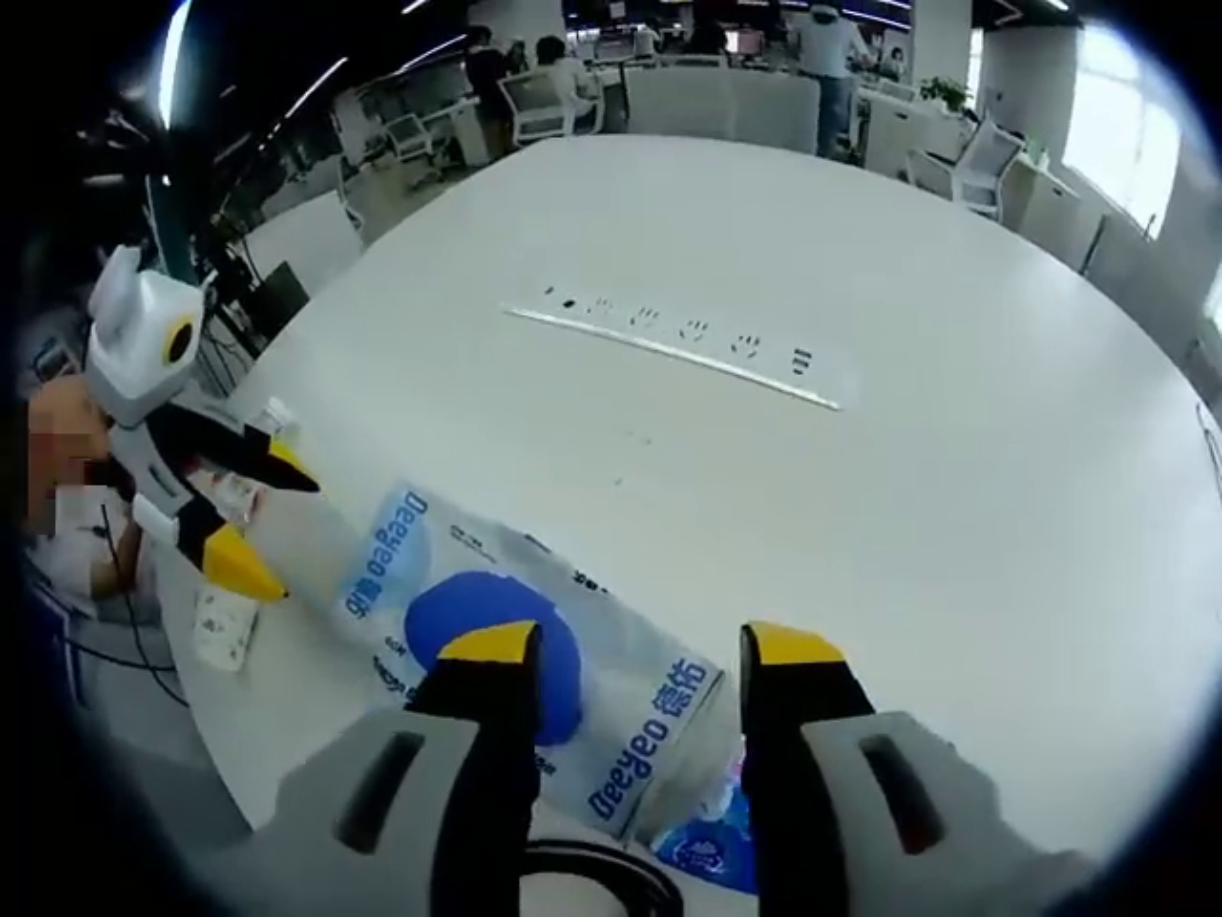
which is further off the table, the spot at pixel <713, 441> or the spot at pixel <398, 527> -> The spot at pixel <398, 527>
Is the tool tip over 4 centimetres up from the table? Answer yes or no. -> Yes
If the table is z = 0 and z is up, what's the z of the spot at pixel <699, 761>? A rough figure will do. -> Roughly 2 centimetres
